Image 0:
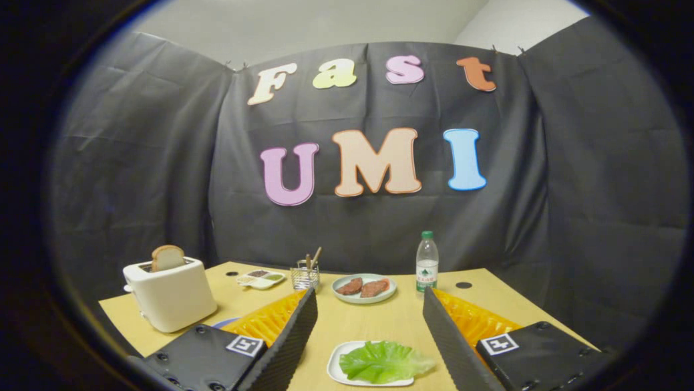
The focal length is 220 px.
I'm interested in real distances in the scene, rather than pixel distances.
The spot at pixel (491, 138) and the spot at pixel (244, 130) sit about 132 cm from each other.
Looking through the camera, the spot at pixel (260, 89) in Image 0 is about 117 cm away.
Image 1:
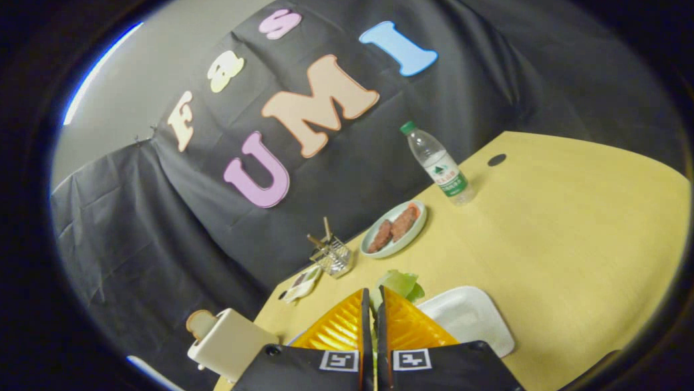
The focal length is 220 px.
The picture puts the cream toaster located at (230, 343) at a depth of 32 cm.
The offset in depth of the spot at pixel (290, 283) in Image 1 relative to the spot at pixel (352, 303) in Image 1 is 75 cm.
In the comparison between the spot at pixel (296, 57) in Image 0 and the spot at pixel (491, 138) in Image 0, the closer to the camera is the spot at pixel (491, 138) in Image 0.
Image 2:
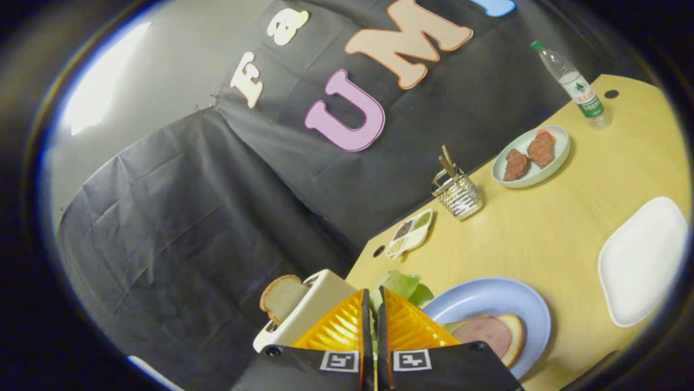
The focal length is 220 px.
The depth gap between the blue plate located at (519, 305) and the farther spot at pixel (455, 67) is 38 cm.
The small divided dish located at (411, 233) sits 61 cm from the camera.
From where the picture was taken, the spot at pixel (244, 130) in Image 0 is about 114 cm away.
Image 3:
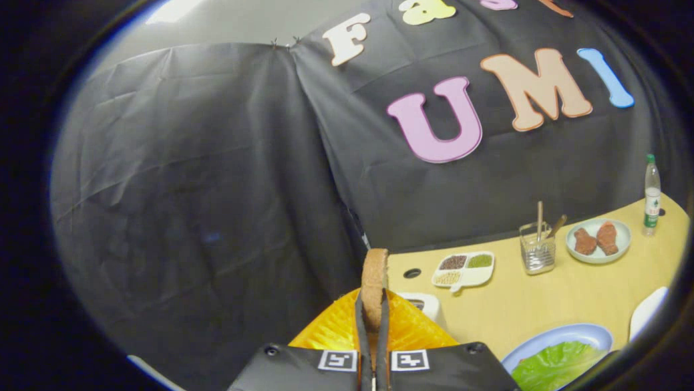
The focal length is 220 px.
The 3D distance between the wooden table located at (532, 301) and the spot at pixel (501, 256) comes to 24 cm.
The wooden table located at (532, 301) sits 27 cm from the camera.
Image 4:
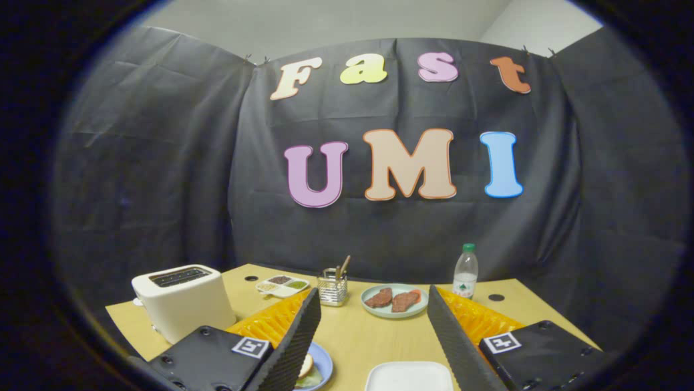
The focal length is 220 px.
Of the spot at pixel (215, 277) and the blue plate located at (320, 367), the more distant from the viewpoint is the spot at pixel (215, 277).
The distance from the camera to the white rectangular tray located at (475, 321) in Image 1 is 18 cm.
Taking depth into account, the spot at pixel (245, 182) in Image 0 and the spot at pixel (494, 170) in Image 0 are 123 cm apart.
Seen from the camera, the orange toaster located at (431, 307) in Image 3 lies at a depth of 22 cm.
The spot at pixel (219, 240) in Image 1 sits 105 cm from the camera.
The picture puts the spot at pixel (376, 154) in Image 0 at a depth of 97 cm.
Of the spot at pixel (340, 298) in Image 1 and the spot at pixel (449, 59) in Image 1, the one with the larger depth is the spot at pixel (449, 59) in Image 1.
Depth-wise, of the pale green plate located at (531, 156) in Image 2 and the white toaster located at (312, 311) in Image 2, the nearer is the white toaster.
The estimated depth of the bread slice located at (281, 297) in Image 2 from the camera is 30 cm.
